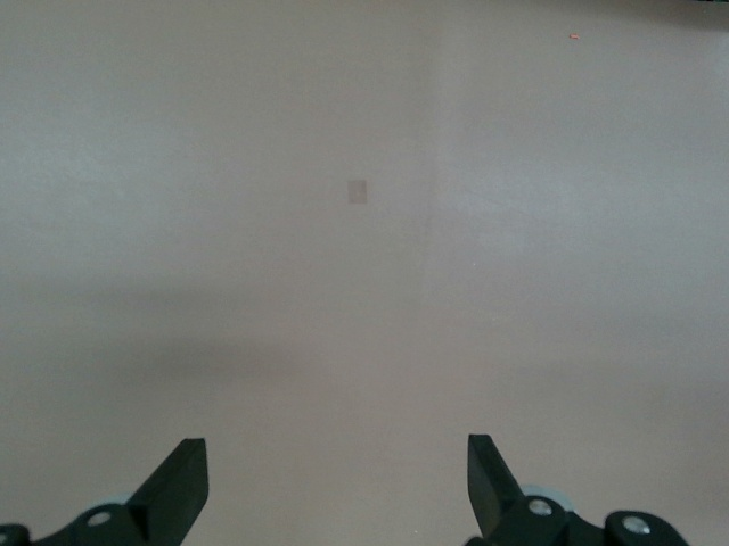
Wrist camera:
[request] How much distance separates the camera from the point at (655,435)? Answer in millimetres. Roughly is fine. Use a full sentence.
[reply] Measured from the camera, the point at (655,435) is 620 mm away.
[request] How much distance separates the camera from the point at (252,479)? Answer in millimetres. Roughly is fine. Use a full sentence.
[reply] Measured from the camera, the point at (252,479) is 593 mm away.
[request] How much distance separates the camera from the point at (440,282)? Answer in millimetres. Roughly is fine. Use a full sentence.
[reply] Measured from the camera, the point at (440,282) is 581 mm away.
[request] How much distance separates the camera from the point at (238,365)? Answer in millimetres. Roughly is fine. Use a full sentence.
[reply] Measured from the camera, the point at (238,365) is 577 mm away.
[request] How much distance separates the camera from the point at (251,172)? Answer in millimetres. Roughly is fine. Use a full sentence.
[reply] Measured from the camera, the point at (251,172) is 554 mm away.
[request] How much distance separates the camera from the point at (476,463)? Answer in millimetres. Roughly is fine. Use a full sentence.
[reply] Measured from the camera, the point at (476,463) is 137 mm away.
